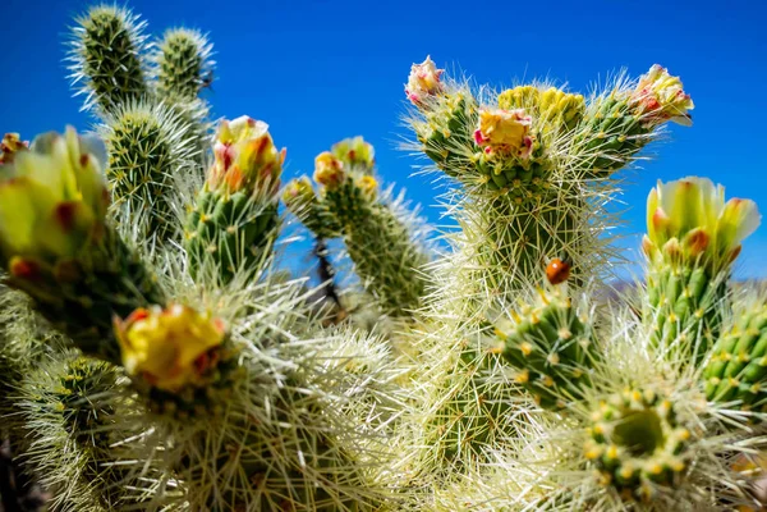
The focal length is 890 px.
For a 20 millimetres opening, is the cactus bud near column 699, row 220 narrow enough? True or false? false
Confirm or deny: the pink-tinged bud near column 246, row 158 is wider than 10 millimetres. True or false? true
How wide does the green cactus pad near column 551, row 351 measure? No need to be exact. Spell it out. twenty-nine millimetres
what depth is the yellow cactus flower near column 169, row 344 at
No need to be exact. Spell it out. two hundred fifty-two millimetres
